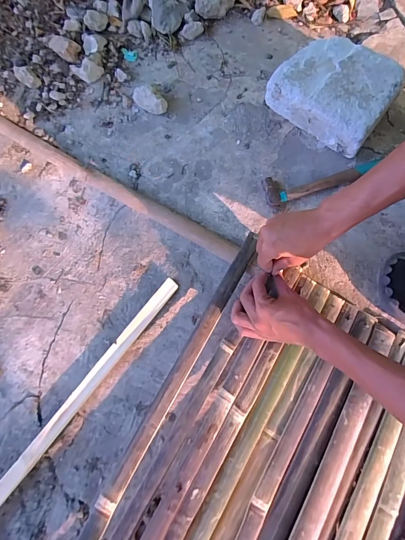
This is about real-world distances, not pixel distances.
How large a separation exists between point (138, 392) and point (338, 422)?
1.084 feet

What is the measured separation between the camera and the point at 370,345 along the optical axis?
515 millimetres

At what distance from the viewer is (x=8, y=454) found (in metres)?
0.656

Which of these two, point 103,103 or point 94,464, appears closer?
point 94,464

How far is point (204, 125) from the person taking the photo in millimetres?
682

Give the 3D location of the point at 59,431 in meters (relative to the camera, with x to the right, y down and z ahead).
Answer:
(-0.219, 0.249, 0.630)

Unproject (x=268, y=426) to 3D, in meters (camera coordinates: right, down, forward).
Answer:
(0.110, 0.228, 0.528)

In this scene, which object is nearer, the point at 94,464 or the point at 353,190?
the point at 353,190

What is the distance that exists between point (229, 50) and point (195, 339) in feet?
2.192

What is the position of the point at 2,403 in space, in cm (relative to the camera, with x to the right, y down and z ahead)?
(-33.0, 21.3, 67.2)

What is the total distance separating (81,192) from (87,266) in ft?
0.552

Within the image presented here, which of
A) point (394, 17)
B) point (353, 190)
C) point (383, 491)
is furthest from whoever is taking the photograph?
point (394, 17)

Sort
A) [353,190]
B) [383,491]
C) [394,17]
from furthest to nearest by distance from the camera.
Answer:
[394,17] → [383,491] → [353,190]

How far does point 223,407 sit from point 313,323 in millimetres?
191

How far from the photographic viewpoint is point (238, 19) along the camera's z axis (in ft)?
2.318

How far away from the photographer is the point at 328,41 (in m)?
0.534

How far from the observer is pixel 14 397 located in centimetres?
66.7

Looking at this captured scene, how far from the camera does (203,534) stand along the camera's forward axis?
0.521 metres

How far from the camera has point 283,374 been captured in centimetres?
53.8

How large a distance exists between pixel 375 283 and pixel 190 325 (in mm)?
343

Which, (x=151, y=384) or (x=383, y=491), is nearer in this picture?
(x=383, y=491)

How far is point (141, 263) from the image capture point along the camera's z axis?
655 millimetres

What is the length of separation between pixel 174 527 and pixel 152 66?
0.883 meters
